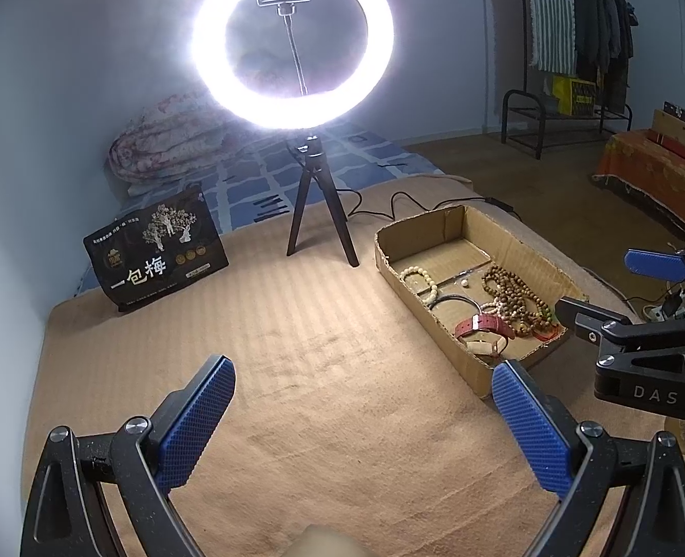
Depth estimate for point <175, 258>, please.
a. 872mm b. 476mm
b
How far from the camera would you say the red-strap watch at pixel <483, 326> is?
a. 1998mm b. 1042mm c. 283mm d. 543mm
c
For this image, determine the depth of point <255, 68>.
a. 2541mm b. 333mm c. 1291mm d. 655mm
b
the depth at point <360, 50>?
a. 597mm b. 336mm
b
